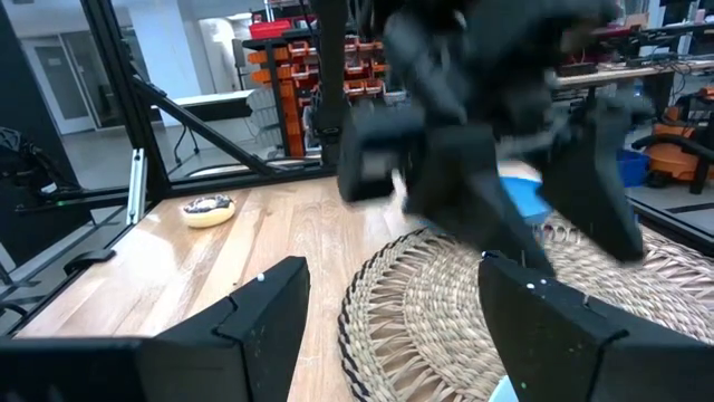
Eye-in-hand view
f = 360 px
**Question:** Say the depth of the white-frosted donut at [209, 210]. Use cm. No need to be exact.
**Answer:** 58 centimetres from the camera.

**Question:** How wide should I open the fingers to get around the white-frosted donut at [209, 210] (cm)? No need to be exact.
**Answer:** 8 centimetres, roughly.

